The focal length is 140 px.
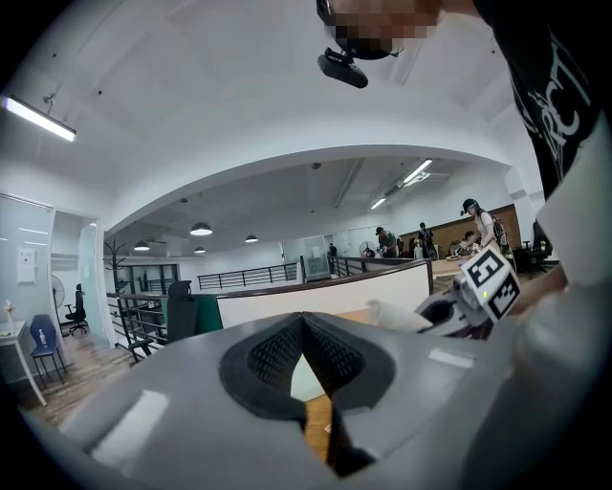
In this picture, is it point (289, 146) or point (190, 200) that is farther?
point (190, 200)

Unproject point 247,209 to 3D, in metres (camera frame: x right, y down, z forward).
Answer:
(-1.858, -1.128, 4.345)

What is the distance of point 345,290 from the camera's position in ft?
3.445

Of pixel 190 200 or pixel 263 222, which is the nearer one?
pixel 190 200

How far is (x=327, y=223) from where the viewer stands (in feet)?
18.238

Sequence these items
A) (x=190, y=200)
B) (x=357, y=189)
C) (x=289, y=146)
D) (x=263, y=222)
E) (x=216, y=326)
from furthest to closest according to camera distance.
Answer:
(x=263, y=222) > (x=357, y=189) > (x=190, y=200) > (x=289, y=146) > (x=216, y=326)

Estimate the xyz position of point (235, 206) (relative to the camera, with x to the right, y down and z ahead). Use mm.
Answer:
(-2096, -1150, 4014)

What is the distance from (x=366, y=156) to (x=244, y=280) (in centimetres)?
608.3

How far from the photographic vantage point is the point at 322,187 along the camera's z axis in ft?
13.106

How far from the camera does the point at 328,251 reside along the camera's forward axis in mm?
5648

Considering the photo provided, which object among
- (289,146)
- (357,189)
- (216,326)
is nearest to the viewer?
(216,326)

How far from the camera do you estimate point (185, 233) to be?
448.7cm

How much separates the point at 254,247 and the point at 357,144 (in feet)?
17.812

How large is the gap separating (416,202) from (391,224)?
1372mm

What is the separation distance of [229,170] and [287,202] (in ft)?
11.150

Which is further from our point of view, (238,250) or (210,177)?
(238,250)

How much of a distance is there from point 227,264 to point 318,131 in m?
6.055

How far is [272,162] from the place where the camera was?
1228 millimetres

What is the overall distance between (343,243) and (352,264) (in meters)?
2.351

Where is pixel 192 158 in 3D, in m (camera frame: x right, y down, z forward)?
(-1.232, -0.942, 1.198)

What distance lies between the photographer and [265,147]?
1177mm

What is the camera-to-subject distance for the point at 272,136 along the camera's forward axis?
1182 millimetres

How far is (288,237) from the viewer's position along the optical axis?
5.506 metres
